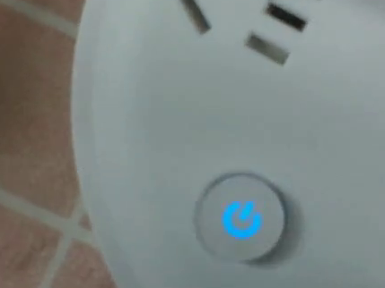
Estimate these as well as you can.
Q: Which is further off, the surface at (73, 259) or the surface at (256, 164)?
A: the surface at (73, 259)
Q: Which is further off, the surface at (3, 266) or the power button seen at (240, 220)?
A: the surface at (3, 266)
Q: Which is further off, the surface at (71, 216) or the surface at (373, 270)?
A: the surface at (71, 216)
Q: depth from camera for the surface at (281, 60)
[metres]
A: 0.151 metres
